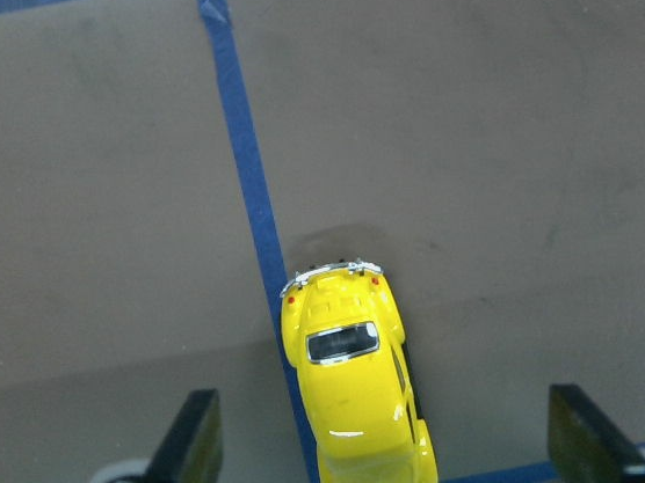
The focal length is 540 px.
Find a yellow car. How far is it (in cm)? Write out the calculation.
Pixel: (342, 327)
Endpoints: (301, 393), (407, 367)
Span in pixels = √((407 - 301)² + (393 - 367)²) = 109 px
Actual span ≈ 4.0 cm
Depth = focal length · actual span / span in pixels = 540 · 4.0 / 109 = 19.8 cm
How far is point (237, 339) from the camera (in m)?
0.23
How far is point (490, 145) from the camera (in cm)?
21.2
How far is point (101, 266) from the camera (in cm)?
22.0
